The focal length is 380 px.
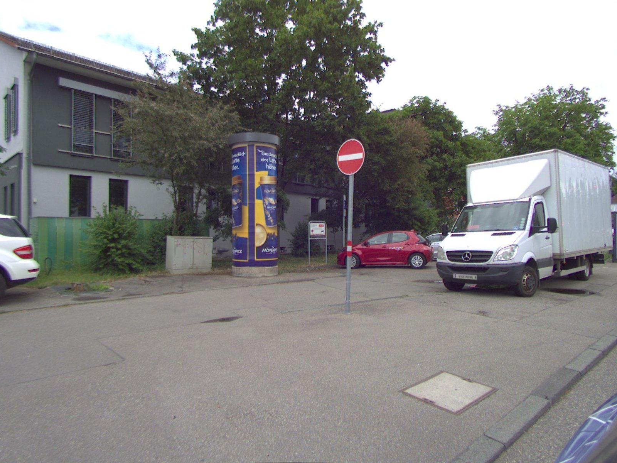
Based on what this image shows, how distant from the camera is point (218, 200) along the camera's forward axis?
15314 millimetres

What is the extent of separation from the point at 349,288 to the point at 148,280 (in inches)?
210

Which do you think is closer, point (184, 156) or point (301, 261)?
point (184, 156)

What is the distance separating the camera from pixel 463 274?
349 inches

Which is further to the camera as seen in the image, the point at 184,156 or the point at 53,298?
the point at 184,156

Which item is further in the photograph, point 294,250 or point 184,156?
point 294,250

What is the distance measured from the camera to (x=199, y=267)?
12.7m

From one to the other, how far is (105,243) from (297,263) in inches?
308

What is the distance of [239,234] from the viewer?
37.6 feet

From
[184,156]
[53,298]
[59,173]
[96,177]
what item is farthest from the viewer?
[96,177]

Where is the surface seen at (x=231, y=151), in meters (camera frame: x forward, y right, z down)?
(12.24, -2.50, -2.49)

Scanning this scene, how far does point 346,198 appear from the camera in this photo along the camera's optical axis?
20.3 meters

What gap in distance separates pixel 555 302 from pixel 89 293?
9.92 meters

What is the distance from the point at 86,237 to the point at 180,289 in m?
4.91

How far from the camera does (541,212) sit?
390 inches

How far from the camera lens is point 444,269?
929 cm

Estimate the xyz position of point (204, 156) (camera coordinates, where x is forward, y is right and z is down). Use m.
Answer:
(11.97, -3.29, -2.28)

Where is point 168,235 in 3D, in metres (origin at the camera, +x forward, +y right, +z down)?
(14.33, -5.32, 0.14)

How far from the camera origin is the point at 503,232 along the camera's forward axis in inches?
346

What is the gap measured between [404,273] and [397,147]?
300 inches

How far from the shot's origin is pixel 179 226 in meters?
14.2

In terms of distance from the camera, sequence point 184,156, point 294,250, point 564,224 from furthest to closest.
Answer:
point 294,250
point 184,156
point 564,224

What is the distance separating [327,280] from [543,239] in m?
5.34
